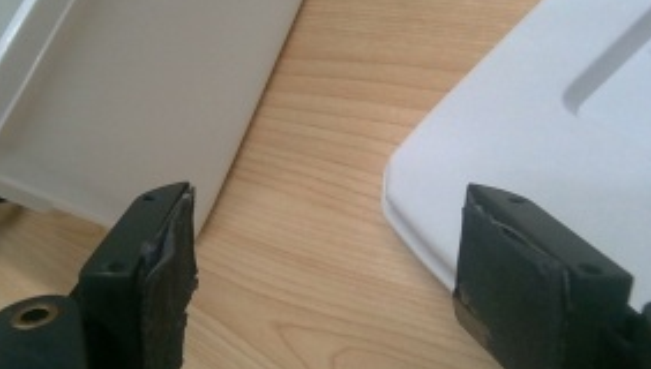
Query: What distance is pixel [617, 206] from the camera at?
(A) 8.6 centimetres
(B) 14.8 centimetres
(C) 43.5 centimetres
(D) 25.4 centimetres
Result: (B) 14.8 centimetres
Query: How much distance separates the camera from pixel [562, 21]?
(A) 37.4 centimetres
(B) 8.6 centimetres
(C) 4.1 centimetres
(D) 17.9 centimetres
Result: (D) 17.9 centimetres
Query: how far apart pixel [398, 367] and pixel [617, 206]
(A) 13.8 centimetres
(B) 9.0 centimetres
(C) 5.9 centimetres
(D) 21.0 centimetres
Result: (B) 9.0 centimetres
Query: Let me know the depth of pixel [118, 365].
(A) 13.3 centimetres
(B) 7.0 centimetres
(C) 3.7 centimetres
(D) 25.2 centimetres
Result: (B) 7.0 centimetres
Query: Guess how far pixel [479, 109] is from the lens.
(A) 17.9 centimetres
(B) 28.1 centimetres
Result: (A) 17.9 centimetres
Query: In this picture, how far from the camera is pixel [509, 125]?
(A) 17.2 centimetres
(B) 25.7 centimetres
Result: (A) 17.2 centimetres
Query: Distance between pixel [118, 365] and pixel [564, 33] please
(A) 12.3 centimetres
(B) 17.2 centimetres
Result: (B) 17.2 centimetres
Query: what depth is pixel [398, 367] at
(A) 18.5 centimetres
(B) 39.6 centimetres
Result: (A) 18.5 centimetres
